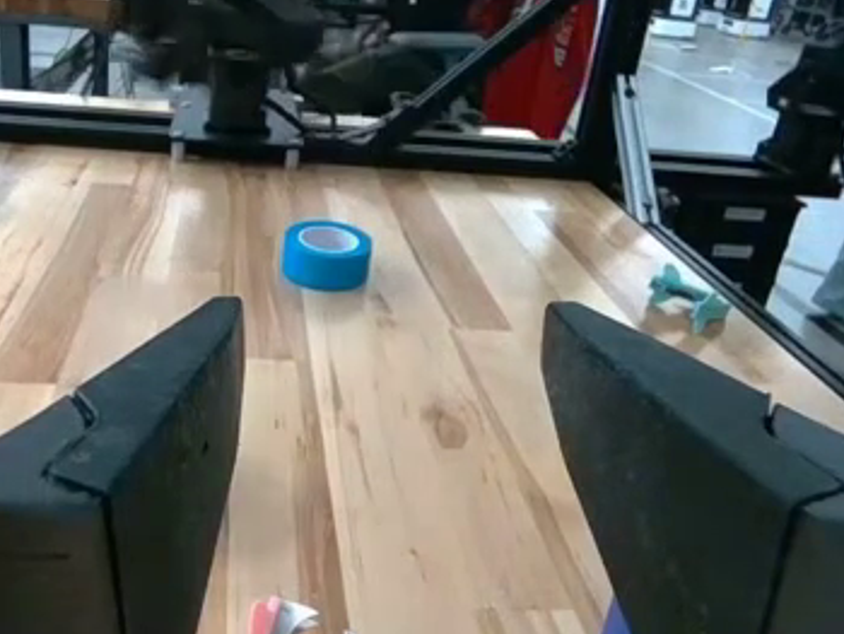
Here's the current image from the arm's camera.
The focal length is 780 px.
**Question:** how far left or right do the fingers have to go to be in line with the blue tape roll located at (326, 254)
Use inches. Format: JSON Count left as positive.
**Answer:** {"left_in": 0.5}

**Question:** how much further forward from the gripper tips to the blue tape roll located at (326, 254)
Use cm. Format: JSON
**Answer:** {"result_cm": 38.8}

